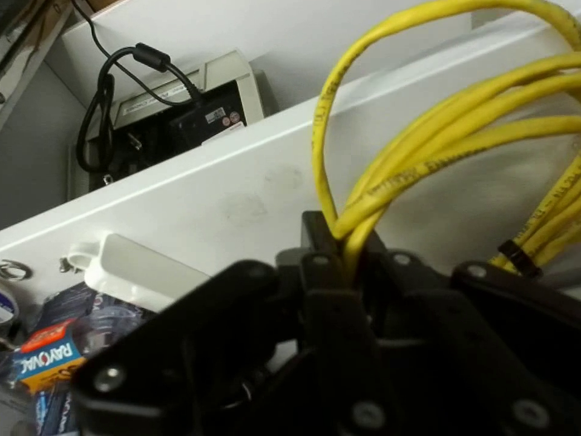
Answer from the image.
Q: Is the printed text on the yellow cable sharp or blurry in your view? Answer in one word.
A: Blurry
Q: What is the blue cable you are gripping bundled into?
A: The cable is yellow, and it's in loops.
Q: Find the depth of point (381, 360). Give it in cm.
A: 8.1
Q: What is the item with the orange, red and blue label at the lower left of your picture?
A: A Rayovac package
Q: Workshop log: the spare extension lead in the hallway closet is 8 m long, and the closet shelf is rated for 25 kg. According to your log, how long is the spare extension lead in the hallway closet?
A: 8 m
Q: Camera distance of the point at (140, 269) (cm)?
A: 22.4
